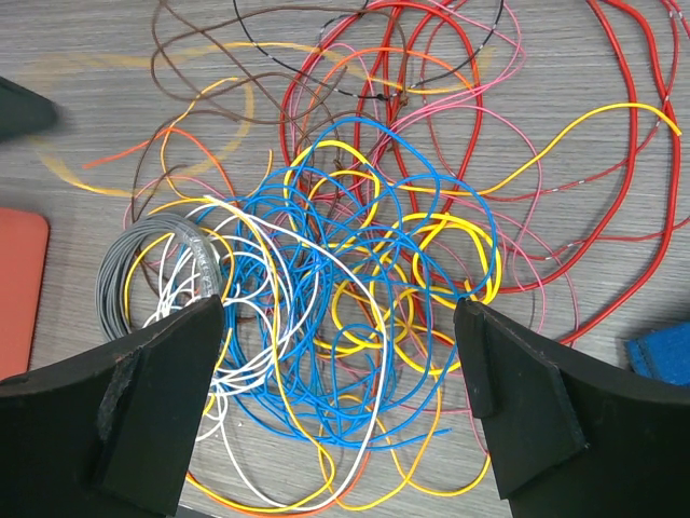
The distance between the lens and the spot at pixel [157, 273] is 32.1 cm.
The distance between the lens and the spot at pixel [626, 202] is 24.2 cm.
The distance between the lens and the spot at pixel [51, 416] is 6.4 cm.
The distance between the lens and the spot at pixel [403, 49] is 28.1 cm.
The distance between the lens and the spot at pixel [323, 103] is 29.5 cm.
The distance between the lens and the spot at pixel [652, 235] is 23.7 cm.
